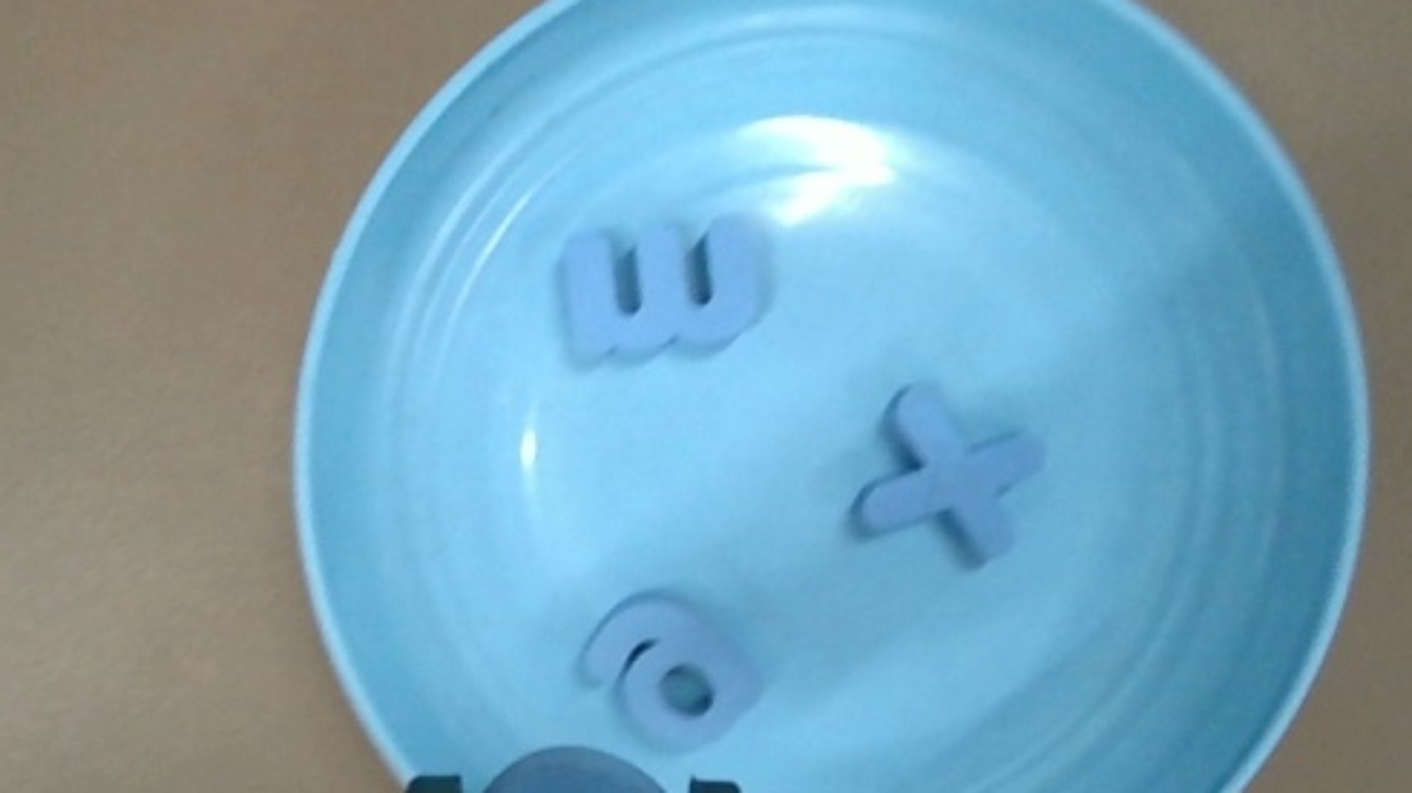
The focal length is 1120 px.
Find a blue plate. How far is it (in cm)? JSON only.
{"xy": [1013, 211], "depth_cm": 22.1}
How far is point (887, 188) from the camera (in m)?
0.22
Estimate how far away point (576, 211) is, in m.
0.22
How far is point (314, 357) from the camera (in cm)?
19.9
